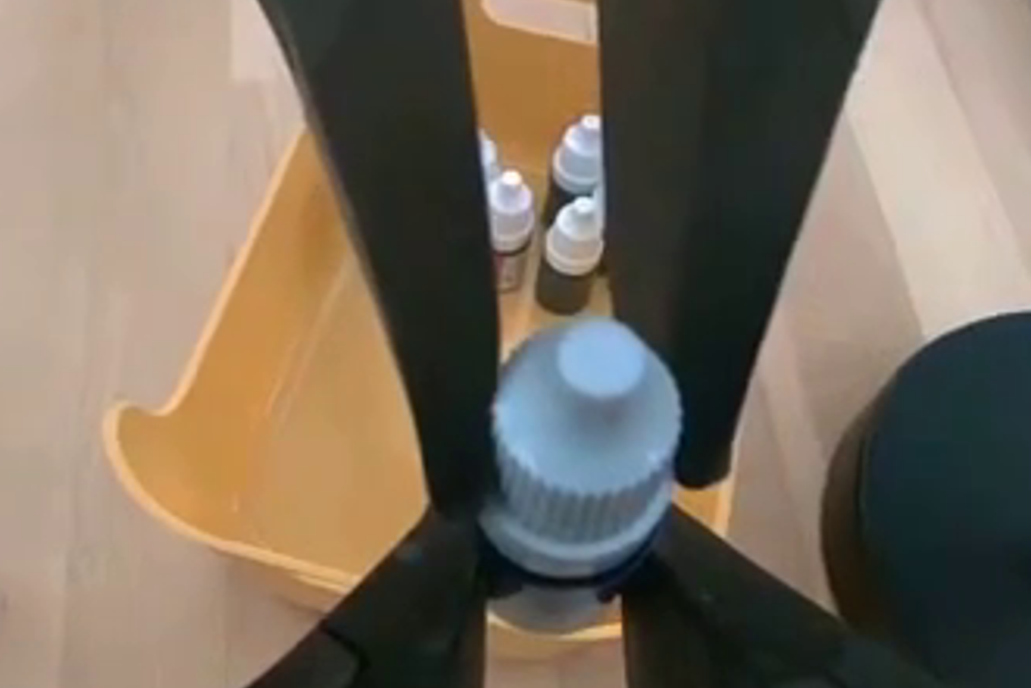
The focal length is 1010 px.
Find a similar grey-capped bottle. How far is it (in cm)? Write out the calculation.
Position in the image: (582, 451)
Opposite edges: (501, 466), (669, 488)
Span in pixels = √((669 - 501)² + (488 - 466)²) = 169 px
Physical span ≈ 1.4 cm
Distance from the camera = focal length · physical span / span in pixels = 1010 · 1.4 / 169 = 8.4 cm
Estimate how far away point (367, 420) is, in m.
0.32
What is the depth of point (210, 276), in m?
0.35
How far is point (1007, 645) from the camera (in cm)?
27.2
